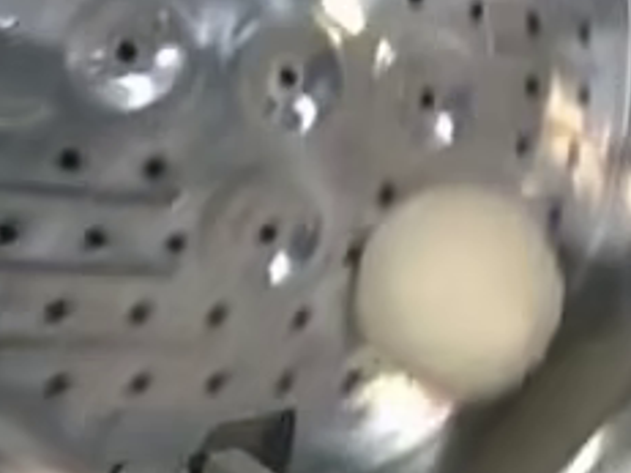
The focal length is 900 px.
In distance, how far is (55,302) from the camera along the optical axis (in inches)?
11.33

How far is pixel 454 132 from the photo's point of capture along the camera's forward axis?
0.325 metres

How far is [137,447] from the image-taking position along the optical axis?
30.6 centimetres

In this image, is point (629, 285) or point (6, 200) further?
point (629, 285)

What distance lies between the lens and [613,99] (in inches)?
13.20

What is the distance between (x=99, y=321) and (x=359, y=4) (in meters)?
0.133

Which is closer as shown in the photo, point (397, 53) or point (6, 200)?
point (6, 200)

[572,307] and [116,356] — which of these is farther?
[572,307]

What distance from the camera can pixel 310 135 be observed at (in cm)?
30.5

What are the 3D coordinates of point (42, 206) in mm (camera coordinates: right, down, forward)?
(-80, -9, 280)

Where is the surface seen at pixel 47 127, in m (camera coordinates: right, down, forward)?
(-0.077, -0.032, 0.276)

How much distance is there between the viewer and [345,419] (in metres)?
0.331

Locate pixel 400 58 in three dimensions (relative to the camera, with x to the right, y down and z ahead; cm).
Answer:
(3.0, -6.2, 31.2)

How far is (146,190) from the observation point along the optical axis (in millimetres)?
290

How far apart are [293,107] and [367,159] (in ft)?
0.106

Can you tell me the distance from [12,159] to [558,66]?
7.62 inches

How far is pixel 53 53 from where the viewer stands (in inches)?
10.73

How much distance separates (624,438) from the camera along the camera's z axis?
278mm

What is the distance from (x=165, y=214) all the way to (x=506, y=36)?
0.138 m

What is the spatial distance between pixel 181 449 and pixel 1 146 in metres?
0.114

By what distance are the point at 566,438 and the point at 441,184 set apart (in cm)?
10.0
